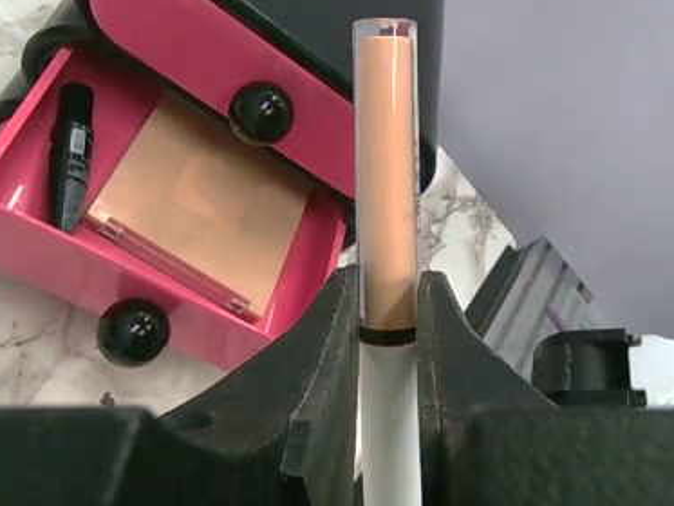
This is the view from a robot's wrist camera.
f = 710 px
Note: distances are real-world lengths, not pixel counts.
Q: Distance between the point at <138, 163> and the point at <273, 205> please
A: about 7.9 centimetres
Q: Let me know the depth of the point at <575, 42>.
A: about 65.1 centimetres
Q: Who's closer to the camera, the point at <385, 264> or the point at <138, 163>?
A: the point at <385, 264>
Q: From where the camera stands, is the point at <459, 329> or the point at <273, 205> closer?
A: the point at <459, 329>
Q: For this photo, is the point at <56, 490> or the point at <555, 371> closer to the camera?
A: the point at <56, 490>
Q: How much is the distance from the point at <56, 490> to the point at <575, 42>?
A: about 69.5 centimetres
